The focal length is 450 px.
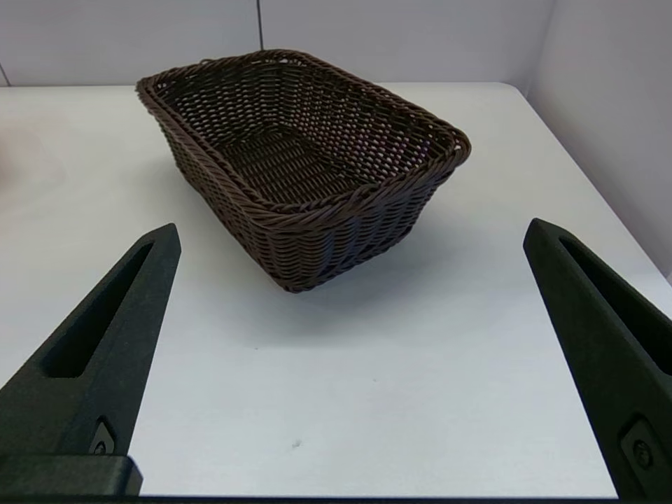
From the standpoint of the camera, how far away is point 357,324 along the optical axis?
34.5 centimetres

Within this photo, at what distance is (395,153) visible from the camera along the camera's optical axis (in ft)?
1.417

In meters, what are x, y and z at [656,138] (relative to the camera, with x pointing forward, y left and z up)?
(0.439, -0.299, 0.106)

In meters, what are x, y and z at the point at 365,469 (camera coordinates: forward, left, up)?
(0.262, -0.016, -0.126)

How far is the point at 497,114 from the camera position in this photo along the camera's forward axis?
2.083 feet

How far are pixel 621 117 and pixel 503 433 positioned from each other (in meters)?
0.385

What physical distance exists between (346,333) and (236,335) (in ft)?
0.271

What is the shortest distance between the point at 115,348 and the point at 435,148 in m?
0.351

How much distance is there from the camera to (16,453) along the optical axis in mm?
60

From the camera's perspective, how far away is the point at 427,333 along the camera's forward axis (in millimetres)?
339

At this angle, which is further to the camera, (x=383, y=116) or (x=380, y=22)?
(x=380, y=22)

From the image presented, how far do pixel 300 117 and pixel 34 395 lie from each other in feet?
1.659

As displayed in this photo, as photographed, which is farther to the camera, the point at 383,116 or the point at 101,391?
the point at 383,116

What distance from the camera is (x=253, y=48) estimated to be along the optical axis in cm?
68.2

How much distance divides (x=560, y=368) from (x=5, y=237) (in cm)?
49.7

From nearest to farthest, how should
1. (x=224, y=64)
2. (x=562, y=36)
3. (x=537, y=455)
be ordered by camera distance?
(x=537, y=455), (x=224, y=64), (x=562, y=36)

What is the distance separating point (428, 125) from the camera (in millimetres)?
394

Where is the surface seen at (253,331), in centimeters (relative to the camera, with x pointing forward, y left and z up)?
(33.8, 6.3, -6.0)

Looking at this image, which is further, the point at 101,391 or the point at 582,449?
the point at 582,449

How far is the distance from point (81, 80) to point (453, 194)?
0.626 meters

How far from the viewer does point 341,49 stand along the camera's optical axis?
26.99 inches

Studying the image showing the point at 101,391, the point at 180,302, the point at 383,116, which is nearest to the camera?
the point at 101,391

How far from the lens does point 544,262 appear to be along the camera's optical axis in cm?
11.7
